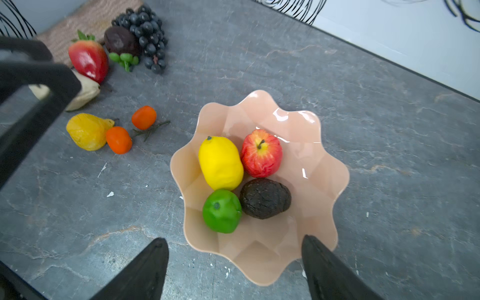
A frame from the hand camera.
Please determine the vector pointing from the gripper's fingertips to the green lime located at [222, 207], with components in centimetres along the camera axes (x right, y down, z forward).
[-1.3, 1.5, 10.3]
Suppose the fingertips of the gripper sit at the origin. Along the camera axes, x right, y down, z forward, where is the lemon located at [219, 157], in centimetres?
[-1.9, -3.9, 12.5]
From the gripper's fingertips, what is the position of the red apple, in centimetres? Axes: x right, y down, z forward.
[4.2, -4.4, 14.8]
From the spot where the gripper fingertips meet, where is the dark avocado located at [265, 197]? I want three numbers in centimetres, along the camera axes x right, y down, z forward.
[4.4, 1.2, 13.6]
